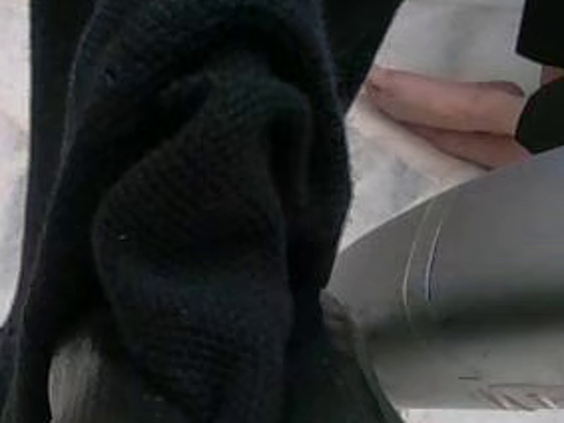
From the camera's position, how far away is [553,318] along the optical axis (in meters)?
0.317

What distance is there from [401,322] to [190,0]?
0.323 m

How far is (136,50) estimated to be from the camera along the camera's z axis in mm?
68

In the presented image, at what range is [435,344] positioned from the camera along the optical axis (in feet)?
1.200

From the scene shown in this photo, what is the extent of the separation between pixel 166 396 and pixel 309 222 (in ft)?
0.077

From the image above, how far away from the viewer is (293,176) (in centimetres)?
7.2

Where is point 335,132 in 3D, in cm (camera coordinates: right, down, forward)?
(0.5, -0.7, 7.7)

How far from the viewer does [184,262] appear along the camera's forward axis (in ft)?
0.213

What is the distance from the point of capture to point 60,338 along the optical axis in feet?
0.254

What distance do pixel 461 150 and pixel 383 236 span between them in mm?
714

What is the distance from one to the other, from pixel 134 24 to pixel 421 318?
312 millimetres

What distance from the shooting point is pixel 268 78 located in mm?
69

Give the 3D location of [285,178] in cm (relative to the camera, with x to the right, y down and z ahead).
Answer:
(0.0, -0.3, 7.2)

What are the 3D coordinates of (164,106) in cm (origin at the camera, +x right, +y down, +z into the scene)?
(-1.0, -0.9, 6.8)

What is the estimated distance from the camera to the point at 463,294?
1.140 feet

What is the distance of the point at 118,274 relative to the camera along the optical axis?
2.55 inches
